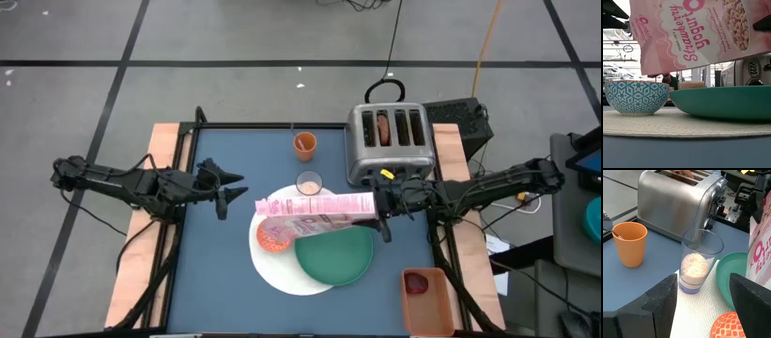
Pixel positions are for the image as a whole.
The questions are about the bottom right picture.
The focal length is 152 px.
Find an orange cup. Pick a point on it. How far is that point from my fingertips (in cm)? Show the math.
Where the fingertips would meet: pixel (702, 281), depth: about 11.0 cm
Orange cup: pixel (629, 244), depth: about 34.5 cm
Ahead = object depth - fingertip depth = 34.5 - 11.0 = 23.5 cm
Right of the fingertips: about -14.5 cm
Down from the fingertips: about -4.4 cm
Total distance = sqrt(ahead^2 + right^2 + down^2) = sqrt(23.5^2 + (-14.5)^2 + (-4.4)^2) = 28.0 cm
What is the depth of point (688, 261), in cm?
31.3
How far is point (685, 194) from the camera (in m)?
0.43
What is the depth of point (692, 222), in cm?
46.0
